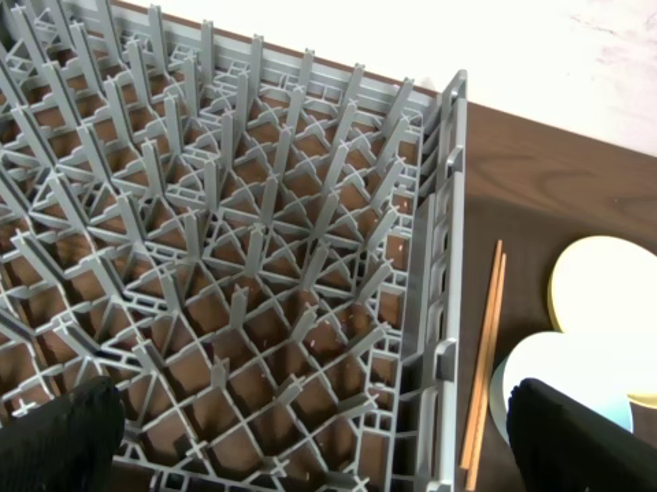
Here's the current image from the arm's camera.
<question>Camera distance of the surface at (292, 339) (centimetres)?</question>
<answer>39 centimetres</answer>
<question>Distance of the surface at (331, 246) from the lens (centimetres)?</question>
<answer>44 centimetres</answer>
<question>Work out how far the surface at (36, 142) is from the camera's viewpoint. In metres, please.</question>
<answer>0.39 metres</answer>
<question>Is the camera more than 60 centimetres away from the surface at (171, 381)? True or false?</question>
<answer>false</answer>
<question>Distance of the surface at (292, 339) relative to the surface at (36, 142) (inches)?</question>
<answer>11 inches</answer>
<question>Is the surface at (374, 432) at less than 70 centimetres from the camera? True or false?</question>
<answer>true</answer>
